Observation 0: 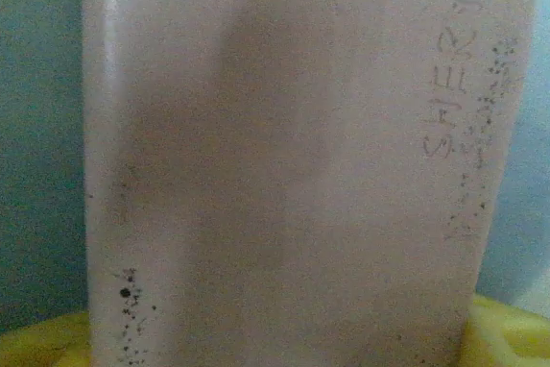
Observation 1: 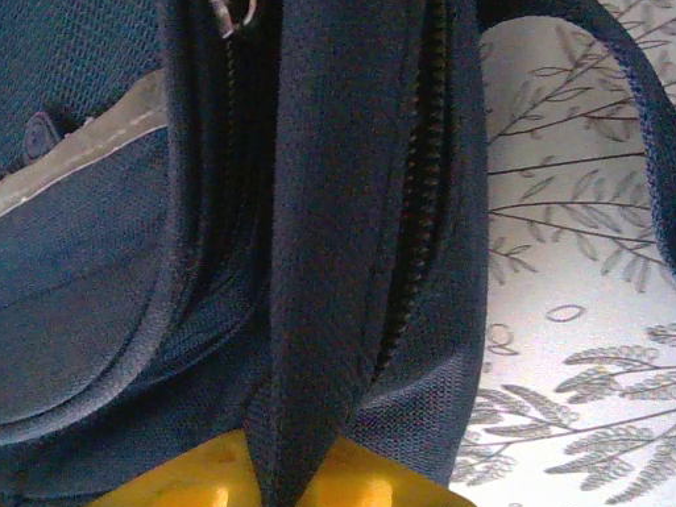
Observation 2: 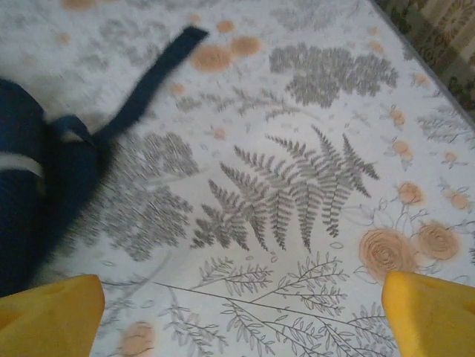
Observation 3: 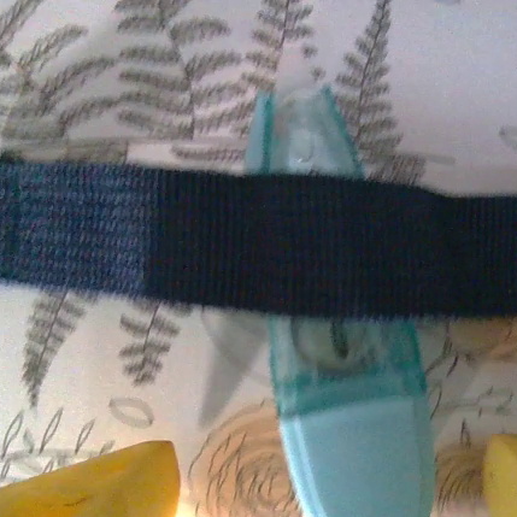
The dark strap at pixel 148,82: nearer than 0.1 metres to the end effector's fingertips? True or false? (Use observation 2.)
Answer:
False
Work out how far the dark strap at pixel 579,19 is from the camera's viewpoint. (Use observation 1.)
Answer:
0.116 metres
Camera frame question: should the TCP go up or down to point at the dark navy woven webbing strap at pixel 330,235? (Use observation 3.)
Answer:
Up
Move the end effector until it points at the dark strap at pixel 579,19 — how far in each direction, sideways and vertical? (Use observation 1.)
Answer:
0.071 metres to the right, 0.072 metres up
